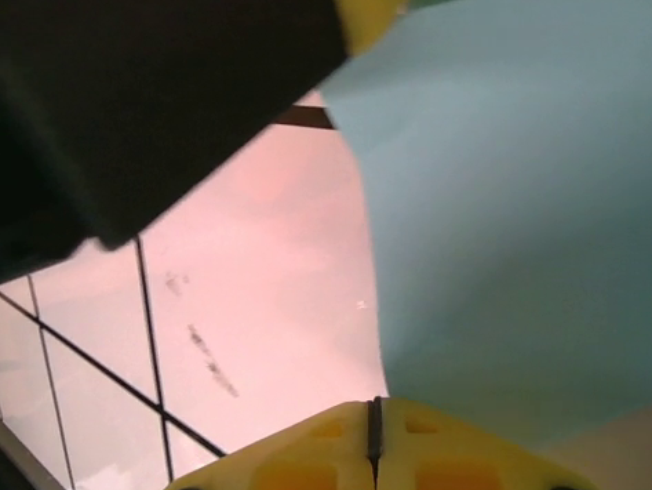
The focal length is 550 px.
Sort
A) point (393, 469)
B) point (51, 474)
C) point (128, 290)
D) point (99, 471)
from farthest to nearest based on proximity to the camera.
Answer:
point (51, 474)
point (99, 471)
point (128, 290)
point (393, 469)

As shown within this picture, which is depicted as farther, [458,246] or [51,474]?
[51,474]

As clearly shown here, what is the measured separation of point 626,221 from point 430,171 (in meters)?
0.031

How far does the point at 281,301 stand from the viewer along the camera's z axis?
0.410ft

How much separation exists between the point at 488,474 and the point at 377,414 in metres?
0.020

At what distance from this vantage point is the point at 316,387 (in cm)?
12.4

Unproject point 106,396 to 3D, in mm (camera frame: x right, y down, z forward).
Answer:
(-84, 58, 217)

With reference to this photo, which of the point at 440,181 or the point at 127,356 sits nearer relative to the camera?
the point at 440,181

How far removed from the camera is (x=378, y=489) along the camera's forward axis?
64 mm

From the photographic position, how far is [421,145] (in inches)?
3.48

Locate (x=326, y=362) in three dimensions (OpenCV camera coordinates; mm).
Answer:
(0, 25, 120)

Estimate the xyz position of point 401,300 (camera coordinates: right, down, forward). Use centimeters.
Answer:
(1.4, 1.0, 10.0)

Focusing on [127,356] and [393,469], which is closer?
[393,469]

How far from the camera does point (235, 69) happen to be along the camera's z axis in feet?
0.172

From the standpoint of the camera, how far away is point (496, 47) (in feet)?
0.246

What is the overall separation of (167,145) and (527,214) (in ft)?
0.169

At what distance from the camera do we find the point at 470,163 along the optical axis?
83mm

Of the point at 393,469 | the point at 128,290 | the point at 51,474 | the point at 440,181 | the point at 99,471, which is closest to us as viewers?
the point at 393,469

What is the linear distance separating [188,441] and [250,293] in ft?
0.236

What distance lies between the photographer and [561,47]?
6.9 centimetres

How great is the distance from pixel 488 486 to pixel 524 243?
0.034 meters

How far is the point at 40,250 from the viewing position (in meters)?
0.065

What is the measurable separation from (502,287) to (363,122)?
0.122 ft
